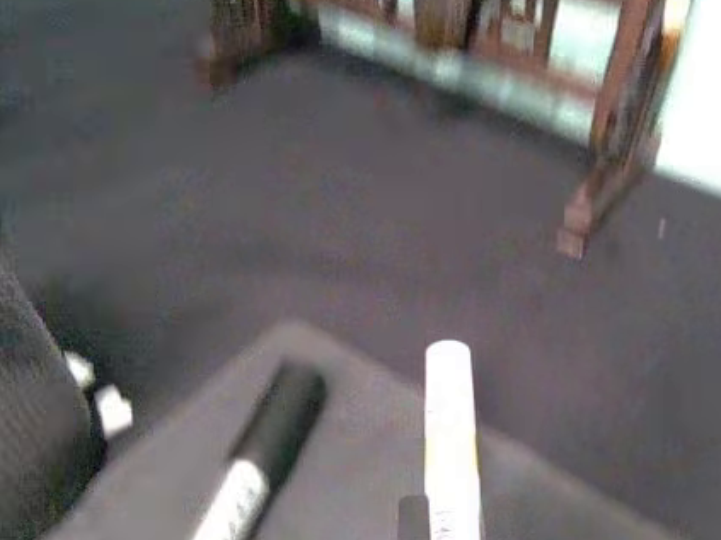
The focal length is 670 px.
the surface at (155, 310) → the marker at (449, 457) length: 17.2 centimeters.
the surface at (29, 249) → the surface at (24, 324) length: 14.0 centimeters.
the surface at (188, 498) → the surface at (680, 28) length: 26.0 centimeters.
the surface at (646, 183) → the surface at (449, 515) length: 26.7 centimeters.
the surface at (155, 310) distance to camera: 29.2 centimeters.
additional distance the surface at (680, 28) beyond the surface at (449, 515): 11.5 centimeters.
depth reading for the marker at (449, 457): 16.1 centimeters.
